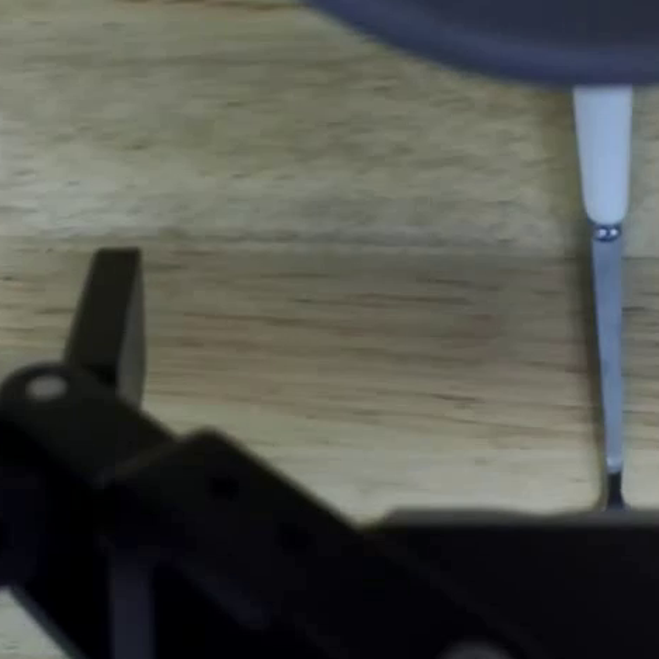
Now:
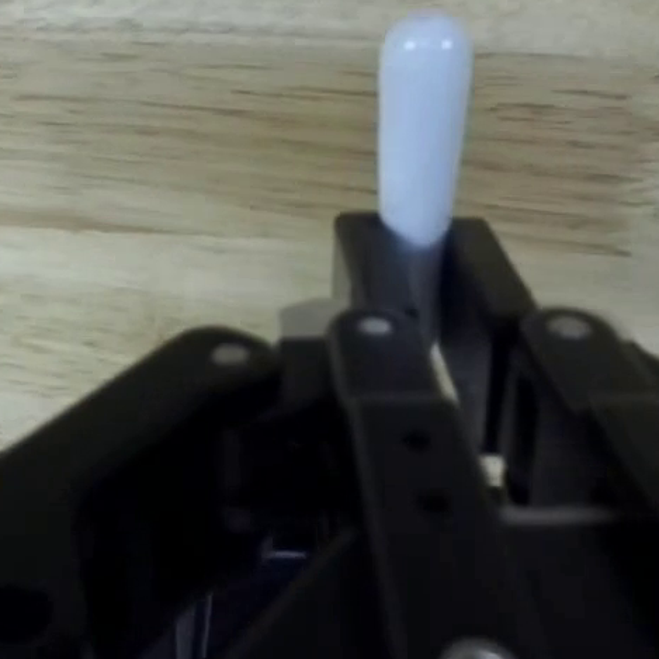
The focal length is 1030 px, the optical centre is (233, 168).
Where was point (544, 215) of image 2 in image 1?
[627, 414]
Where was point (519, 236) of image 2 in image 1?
[599, 436]
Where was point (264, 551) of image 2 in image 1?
on the gripper
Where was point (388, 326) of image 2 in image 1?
on the gripper
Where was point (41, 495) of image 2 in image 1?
on the gripper
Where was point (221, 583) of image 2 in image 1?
on the gripper
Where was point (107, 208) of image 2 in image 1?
hidden
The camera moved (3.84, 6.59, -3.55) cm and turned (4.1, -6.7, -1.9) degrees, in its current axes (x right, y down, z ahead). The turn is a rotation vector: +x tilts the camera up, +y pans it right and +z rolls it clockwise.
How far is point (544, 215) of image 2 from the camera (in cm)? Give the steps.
Same point in image 1: (627, 414)
Lens distortion: small
Without the rotation = (627, 414) rotated by (-4.1, 6.7, 1.9) degrees = (772, 525)
Disparity in y = 525 - 215 = 310 px
Pixels from centre = 525 - 168 = 357 px
Depth = (focal length * move down - pixels from centre * move ahead) / disparity = (1030 * 6.59 - 357 * (-3.55)) / 310 = (6787.7 - (-1267.35)) / 310 = 8055.05 / 310 = 26.0 cm
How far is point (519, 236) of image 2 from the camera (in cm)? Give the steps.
Same point in image 1: (599, 436)
Lens distortion: small
Without the rotation = (599, 436) rotated by (-4.1, 6.7, 1.9) degrees = (740, 547)
Disparity in y = 547 - 236 = 311 px
Pixels from centre = 547 - 168 = 379 px
Depth = (focal length * move down - pixels from centre * move ahead) / disparity = (1030 * 6.59 - 379 * (-3.55)) / 311 = (6787.7 - (-1345.45)) / 311 = 8133.15 / 311 = 26.2 cm
